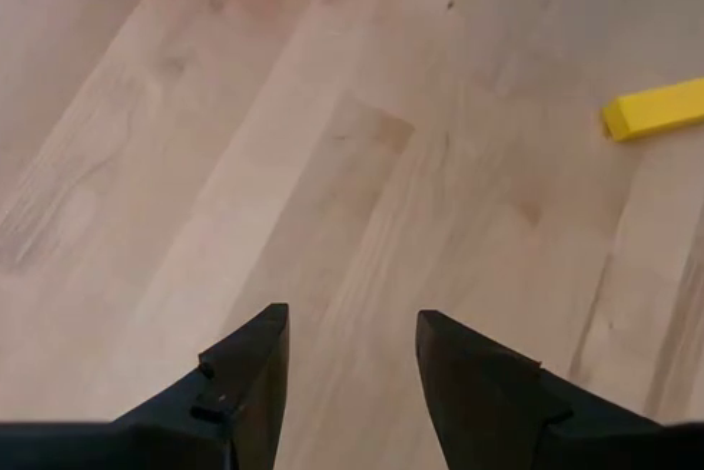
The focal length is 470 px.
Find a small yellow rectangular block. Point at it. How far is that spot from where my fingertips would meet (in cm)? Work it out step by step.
Where the fingertips would meet: pixel (357, 336), depth ≈ 11.0 cm
Small yellow rectangular block: pixel (656, 109), depth ≈ 28.4 cm
Ahead = object depth - fingertip depth = 28.4 - 11.0 = 17.4 cm
Right of the fingertips ≈ 20.2 cm
Down from the fingertips ≈ -10.9 cm
Straight-line distance = √(ahead² + right² + down²) = √(17.4² + 20.2² + (-10.9)²) = 28.8 cm
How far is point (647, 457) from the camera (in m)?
0.043
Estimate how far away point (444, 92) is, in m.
0.290
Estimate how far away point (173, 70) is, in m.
0.279
